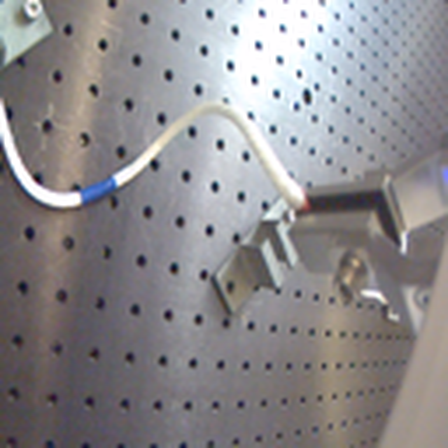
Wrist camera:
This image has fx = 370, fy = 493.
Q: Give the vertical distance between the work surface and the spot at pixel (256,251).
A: 22 mm
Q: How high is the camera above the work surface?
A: 231 mm
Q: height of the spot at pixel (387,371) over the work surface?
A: 0 mm
